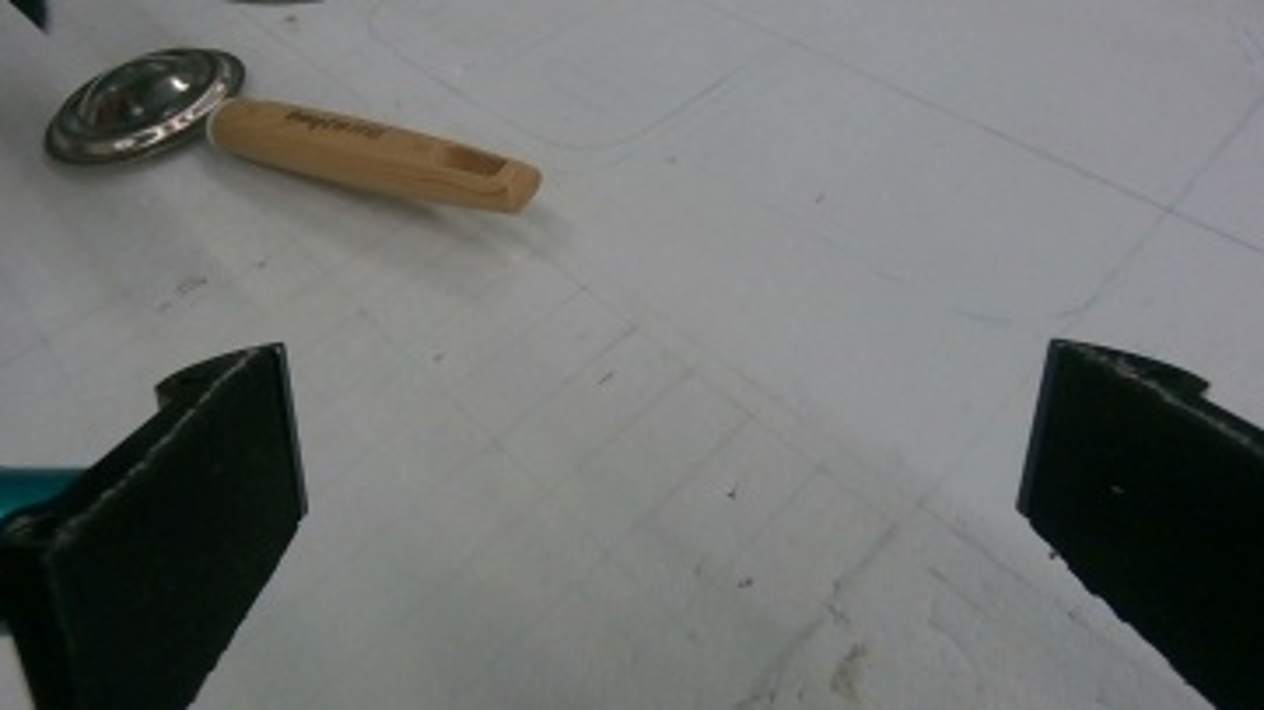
Operator: how wide would u say the wooden handle is
Robot: 1.8 centimetres.
Operator: Estimate how far from the lens the wooden handle is.
Robot: 21.9 centimetres.
